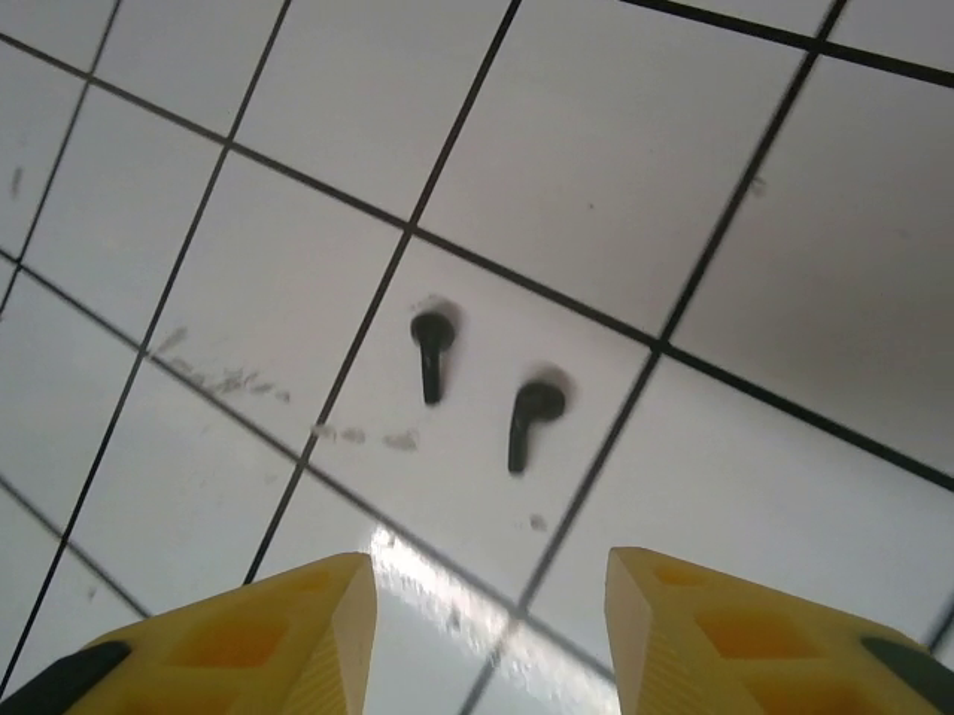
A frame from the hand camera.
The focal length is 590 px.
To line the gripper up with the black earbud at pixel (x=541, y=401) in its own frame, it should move 1.9cm right and 2.5cm down.
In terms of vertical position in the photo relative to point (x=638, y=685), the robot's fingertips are further up.
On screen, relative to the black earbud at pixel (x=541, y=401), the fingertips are lower.
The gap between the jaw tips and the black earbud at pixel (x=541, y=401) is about 10.5cm.
